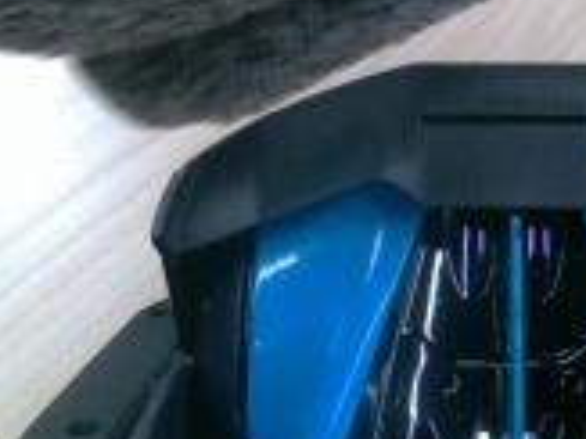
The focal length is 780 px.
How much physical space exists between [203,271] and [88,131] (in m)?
0.21

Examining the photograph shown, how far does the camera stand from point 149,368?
77mm

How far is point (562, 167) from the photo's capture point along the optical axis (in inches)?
2.86

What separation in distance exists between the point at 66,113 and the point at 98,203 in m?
0.04

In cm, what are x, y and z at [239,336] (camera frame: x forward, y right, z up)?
(7.6, -0.5, -1.1)

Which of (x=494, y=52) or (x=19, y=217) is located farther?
(x=494, y=52)

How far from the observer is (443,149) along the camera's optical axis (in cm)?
7.4

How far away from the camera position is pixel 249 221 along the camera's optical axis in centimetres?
7.6

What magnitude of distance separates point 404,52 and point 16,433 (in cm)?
18.1

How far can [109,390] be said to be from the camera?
74 millimetres

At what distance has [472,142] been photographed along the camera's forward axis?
2.89 inches

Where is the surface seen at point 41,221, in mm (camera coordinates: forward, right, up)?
(250, -74, -1)

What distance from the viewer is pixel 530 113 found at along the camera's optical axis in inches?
2.89

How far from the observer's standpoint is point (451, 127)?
74mm

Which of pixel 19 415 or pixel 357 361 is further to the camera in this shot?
pixel 19 415

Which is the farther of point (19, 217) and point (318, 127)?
point (19, 217)

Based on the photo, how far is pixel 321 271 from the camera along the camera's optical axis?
0.07 m

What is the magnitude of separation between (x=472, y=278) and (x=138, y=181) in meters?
0.20

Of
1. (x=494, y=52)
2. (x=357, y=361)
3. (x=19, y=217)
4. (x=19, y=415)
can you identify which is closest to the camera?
(x=357, y=361)

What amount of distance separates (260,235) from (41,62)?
241 mm

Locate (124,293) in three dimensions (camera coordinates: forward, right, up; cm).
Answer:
(23.1, -4.7, -2.1)

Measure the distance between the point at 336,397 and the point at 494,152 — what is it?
0.091ft

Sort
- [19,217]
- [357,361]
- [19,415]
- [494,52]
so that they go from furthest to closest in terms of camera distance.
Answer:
[494,52], [19,217], [19,415], [357,361]
